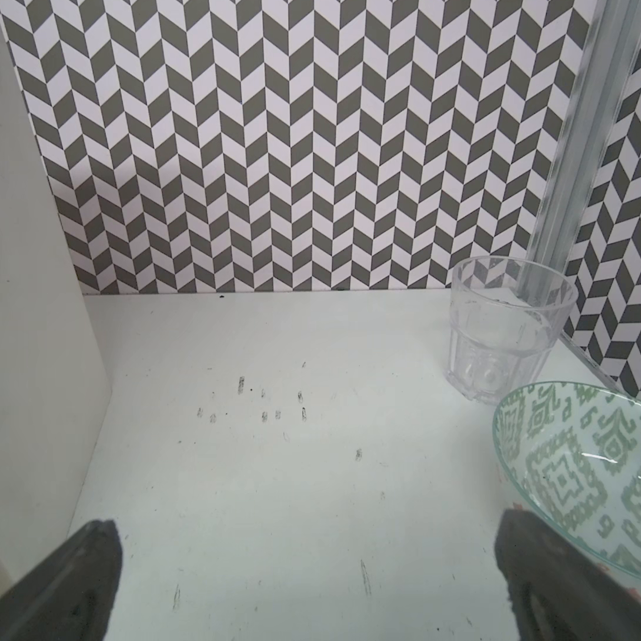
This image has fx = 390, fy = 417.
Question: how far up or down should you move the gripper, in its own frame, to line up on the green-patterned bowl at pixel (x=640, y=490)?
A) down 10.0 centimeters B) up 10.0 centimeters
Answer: A

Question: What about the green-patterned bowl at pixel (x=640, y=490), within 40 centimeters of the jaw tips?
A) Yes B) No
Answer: A

